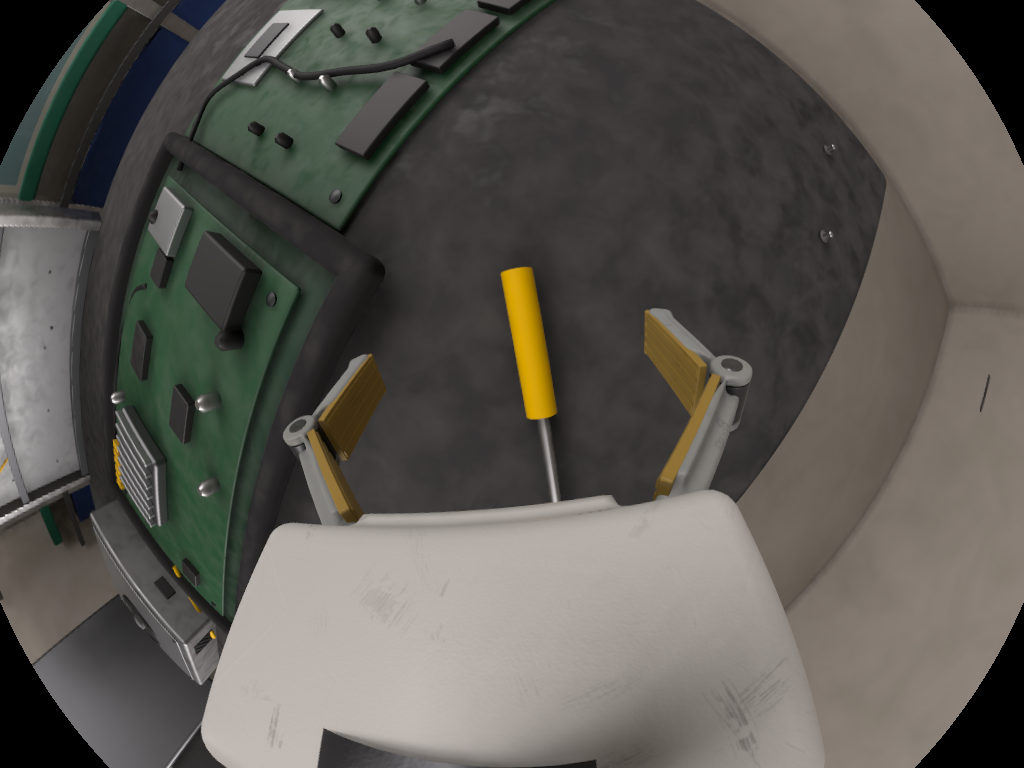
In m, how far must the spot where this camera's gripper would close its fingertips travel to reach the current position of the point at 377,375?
0.073

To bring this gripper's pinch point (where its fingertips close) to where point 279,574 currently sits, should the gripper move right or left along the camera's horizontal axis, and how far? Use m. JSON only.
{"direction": "left", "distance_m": 0.041}

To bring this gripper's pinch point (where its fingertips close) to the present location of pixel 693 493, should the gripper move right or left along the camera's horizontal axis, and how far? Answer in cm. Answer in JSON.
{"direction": "right", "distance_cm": 3.4}

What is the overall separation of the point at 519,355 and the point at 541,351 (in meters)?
0.019

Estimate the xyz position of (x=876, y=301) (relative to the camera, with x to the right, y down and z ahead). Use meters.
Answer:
(1.686, -0.382, 0.850)

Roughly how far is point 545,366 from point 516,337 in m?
0.035

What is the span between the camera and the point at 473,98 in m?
0.263

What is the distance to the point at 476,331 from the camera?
30.8 centimetres

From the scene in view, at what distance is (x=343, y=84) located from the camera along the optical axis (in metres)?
0.256

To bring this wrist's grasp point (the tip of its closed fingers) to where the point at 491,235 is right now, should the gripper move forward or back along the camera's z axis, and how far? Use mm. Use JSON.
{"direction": "forward", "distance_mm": 119}

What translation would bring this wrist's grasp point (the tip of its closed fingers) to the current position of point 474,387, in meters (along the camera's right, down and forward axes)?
(-0.033, 0.021, 0.146)

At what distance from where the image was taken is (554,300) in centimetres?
29.7

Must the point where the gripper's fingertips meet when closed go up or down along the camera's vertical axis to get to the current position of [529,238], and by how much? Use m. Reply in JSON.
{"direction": "up", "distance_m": 0.116}

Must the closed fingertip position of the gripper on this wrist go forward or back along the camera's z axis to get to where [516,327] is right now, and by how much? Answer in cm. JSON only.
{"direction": "forward", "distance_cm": 10.8}

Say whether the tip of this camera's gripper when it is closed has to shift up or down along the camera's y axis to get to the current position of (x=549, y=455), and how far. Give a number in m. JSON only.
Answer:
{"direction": "down", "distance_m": 0.083}

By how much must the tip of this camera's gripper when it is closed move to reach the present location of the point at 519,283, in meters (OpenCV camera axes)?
(0.009, -0.066, 0.099)

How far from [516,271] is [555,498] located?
212 millimetres

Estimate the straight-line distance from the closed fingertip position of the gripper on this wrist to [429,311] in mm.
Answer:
164

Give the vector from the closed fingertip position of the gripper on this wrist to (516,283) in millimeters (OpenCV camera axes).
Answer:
(6, -66, 99)

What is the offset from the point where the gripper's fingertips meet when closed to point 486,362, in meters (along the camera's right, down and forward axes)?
(-0.021, -0.003, 0.141)
